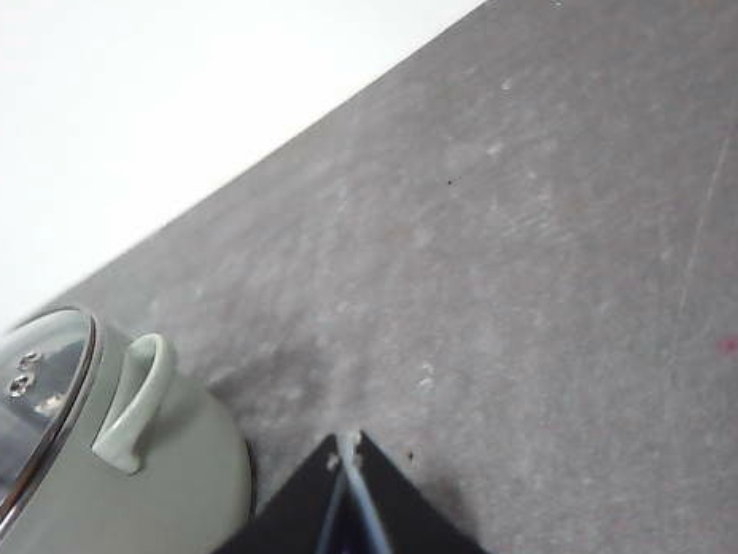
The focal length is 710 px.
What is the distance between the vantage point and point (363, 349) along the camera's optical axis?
0.46 m

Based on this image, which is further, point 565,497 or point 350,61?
point 350,61

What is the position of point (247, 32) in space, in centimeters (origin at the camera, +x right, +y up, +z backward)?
(-12.8, 25.7, -76.8)

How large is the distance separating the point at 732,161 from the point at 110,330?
337 millimetres

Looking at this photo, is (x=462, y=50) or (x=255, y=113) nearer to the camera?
(x=462, y=50)

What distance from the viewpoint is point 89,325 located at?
15.07 inches

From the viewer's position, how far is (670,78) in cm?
44.8

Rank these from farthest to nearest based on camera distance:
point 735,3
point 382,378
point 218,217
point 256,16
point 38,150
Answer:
point 38,150, point 218,217, point 256,16, point 735,3, point 382,378

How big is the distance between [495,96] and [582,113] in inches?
4.37

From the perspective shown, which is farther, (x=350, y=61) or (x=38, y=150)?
(x=38, y=150)

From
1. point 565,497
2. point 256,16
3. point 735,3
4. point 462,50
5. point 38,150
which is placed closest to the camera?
point 565,497

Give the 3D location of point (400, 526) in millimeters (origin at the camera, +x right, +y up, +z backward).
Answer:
(4, -32, -92)

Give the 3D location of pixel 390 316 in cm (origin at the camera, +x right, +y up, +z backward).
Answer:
(1.4, -2.5, -46.6)

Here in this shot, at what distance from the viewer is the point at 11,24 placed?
77.2cm

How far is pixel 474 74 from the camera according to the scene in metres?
0.63

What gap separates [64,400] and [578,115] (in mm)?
360

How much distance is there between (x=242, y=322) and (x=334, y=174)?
0.17m

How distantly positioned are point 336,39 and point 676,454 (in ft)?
1.98

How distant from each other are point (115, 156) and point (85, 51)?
12.9cm

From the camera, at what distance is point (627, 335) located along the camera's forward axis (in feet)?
1.10

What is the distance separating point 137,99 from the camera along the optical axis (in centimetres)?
82.2

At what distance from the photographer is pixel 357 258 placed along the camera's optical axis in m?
0.55

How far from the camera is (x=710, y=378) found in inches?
11.59
